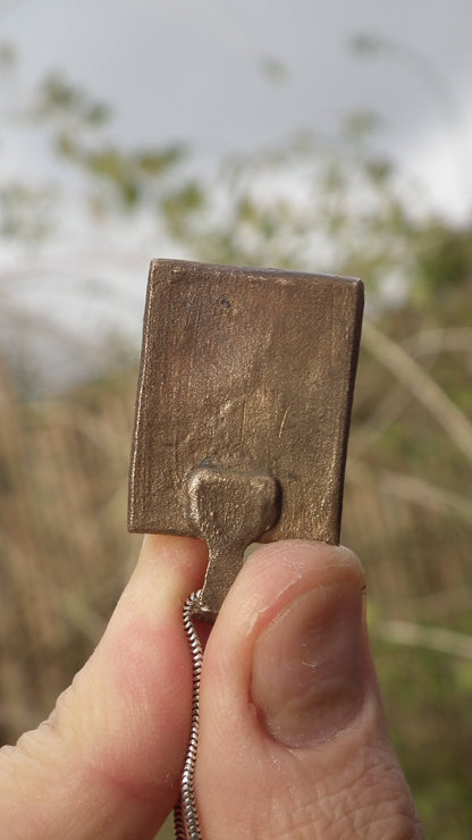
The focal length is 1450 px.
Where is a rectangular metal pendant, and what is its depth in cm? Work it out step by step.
Position in the image: (244, 403)
Opposite edges: (213, 614), (261, 270)
Size in the image = sqrt((261 - 213)^2 + (614 - 270)^2) = 347 px
Real size: about 3.3 cm
Depth = focal length * real size / size in the image = 1450 * 3.3 / 347 = 13.8 cm
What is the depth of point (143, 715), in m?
0.14
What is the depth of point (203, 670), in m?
0.13
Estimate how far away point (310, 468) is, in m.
0.14
